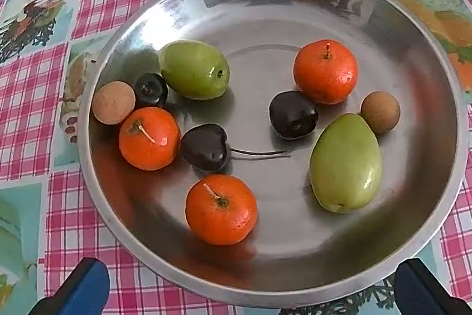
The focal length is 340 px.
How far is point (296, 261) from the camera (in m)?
0.174
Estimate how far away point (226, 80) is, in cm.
20.2
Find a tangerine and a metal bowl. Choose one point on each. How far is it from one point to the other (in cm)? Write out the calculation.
Tangerine: at (221, 204), depth: about 16.6 cm
Metal bowl: at (301, 254), depth: about 17.7 cm
Gap across the image: about 5.1 cm
Depth gap = 17.7 - 16.6 = 1.1 cm
Distance = sqrt(gap across the image^2 + depth gap^2) = sqrt(5.1^2 + 1.1^2) = 5.2 cm
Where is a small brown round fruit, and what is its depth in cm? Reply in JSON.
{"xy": [379, 111], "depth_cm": 18.9}
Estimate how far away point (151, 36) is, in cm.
22.4
